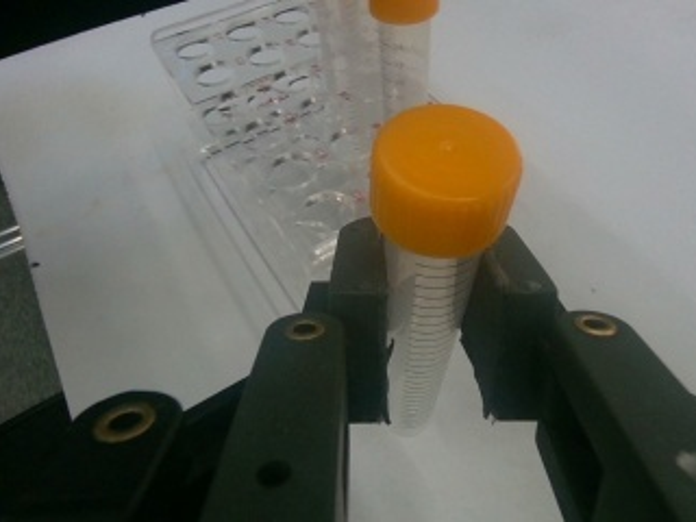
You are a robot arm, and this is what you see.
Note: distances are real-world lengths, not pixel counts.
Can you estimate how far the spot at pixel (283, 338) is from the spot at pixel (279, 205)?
Roughly 0.092 m.

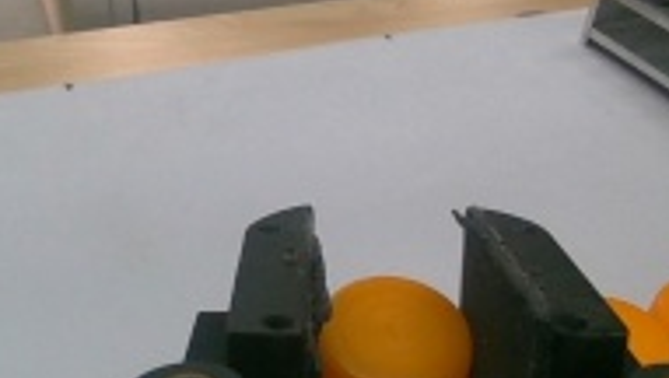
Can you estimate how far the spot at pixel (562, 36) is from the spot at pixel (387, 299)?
Roughly 0.448 m.

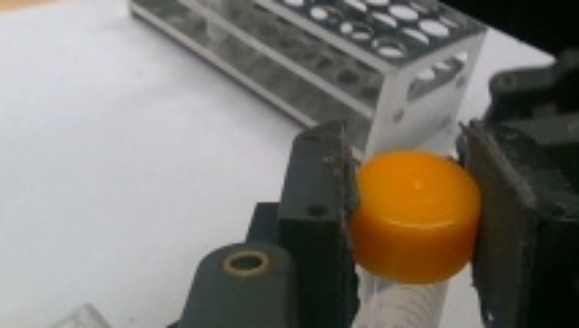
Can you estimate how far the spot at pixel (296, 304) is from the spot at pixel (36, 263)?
Roughly 0.239 m.

